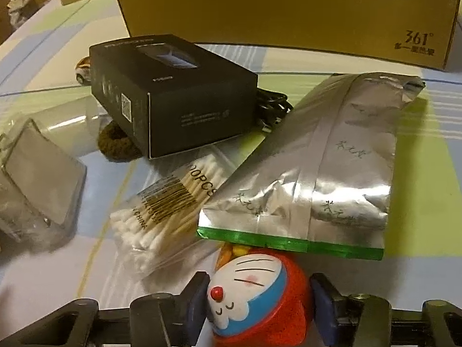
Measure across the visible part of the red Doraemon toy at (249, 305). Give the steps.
Actual size: about 3.5 cm
Endpoints: (209, 309), (311, 301)
Size in pixels = sqrt((311 - 209)^2 + (309 - 301)^2) = 102 px
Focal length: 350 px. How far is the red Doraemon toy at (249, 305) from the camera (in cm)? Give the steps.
Depth = focal length * actual size / size in pixels = 350 * 3.5 / 102 = 12.0 cm
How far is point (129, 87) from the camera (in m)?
0.194
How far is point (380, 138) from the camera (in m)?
0.145
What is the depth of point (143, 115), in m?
0.188
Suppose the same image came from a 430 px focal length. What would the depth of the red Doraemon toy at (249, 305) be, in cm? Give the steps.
Depth = focal length * actual size / size in pixels = 430 * 3.5 / 102 = 14.8 cm
